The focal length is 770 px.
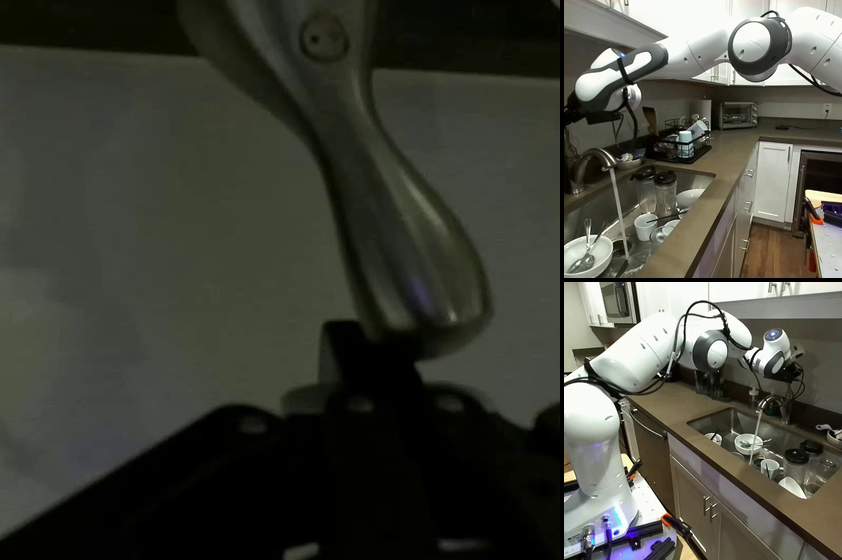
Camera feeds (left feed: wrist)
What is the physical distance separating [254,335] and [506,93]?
14.3 cm

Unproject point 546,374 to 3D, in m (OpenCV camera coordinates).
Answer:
(0.104, 0.037, 0.310)

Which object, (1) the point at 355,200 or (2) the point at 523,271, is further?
(2) the point at 523,271

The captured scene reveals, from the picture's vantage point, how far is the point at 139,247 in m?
0.282

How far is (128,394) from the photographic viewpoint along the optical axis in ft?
0.902

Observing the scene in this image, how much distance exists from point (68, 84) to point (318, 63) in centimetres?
15.6

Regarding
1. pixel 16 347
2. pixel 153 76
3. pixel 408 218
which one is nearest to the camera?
pixel 408 218

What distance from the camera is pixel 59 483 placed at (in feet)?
0.871

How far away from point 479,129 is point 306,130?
17.8cm

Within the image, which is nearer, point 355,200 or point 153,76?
point 355,200

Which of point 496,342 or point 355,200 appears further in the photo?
point 496,342

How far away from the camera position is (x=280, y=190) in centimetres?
29.6

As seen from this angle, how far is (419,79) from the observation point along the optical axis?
31.4 cm

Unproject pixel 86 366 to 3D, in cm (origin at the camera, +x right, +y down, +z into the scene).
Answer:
(-7.0, 3.1, 27.2)

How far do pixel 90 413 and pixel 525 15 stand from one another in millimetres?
215

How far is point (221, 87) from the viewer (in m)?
0.296

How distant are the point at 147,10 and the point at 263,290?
0.361ft

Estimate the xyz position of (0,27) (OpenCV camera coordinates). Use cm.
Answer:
(-10.1, -9.2, 27.4)

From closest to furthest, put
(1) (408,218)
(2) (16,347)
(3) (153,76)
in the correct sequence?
(1) (408,218), (2) (16,347), (3) (153,76)

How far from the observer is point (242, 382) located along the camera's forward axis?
284mm

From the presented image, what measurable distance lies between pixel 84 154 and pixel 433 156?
0.446ft

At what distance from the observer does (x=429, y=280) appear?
0.144 m

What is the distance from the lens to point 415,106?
0.312 meters
